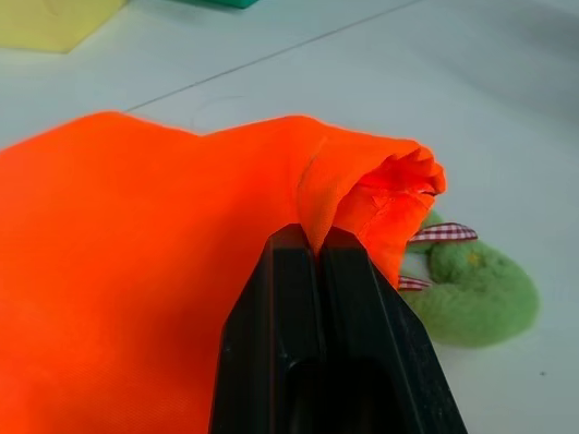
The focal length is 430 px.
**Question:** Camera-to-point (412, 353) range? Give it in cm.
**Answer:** Looks like 6.3 centimetres.

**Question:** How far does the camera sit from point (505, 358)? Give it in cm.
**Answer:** I'd say 14.4 centimetres.

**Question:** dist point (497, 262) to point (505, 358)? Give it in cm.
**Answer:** It comes to 3.4 centimetres.

